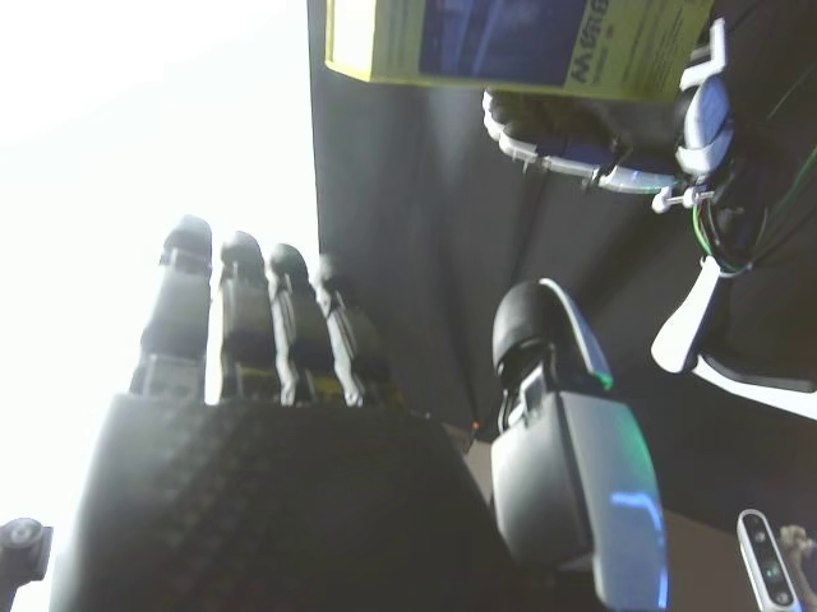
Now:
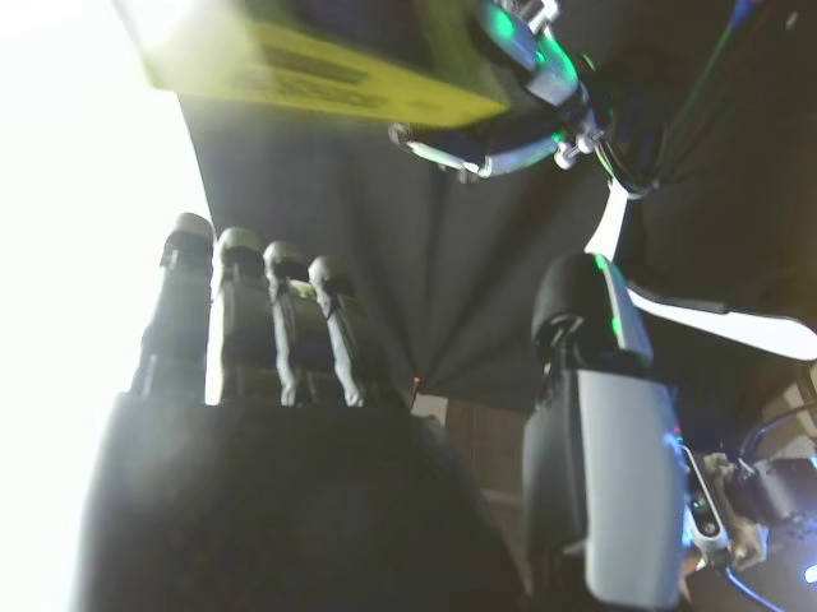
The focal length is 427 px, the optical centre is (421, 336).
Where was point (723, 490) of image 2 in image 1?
[799, 564]
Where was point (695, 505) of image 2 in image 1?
[767, 573]
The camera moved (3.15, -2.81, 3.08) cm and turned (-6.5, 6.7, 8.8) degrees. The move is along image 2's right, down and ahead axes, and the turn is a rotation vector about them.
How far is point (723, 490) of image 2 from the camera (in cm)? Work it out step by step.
Match in image 1: (799, 564)
Lens distortion: too large to triangulate
Depth ≈ 32.9 cm
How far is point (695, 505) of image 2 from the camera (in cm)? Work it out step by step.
Match in image 1: (767, 573)
Lens distortion: too large to triangulate
Depth ≈ 32.2 cm
